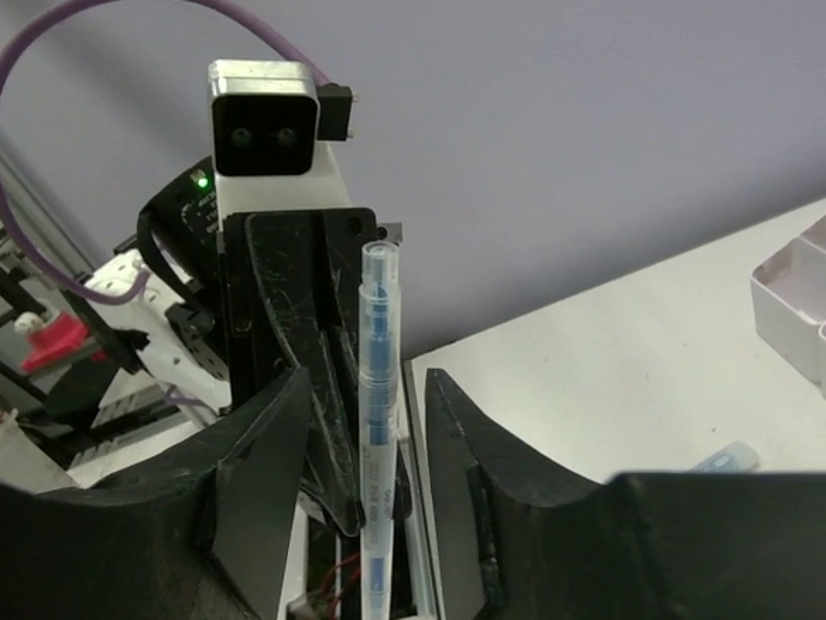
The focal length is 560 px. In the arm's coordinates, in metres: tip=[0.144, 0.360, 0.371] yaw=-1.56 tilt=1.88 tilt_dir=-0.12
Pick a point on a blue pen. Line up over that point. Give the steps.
Blue pen: at (379, 293)
Spot straight below the gripper: (365, 384)
Error right in the image ≈ 0.015 m
Error up in the image ≈ 0.000 m
Image right, in the arm's axes = (cos(yaw), sin(yaw)) = (cos(-1.56), sin(-1.56)) = (0.011, -1.000)
Image up, in the arm's axes = (-sin(yaw), cos(yaw)) = (1.000, 0.011)
Move = error right × image right + error up × image up = 0.015 × (0.011, -1.000) + 0.000 × (1.000, 0.011) = (0.000, -0.015) m
Target = tip + move = (0.144, 0.360) + (0.000, -0.015) = (0.144, 0.345) m
Length of the move = √(0.000² + (-0.015)²) = 0.015 m
Already lined up (within 0.02 m)? 0.015 < 0.02, so yes
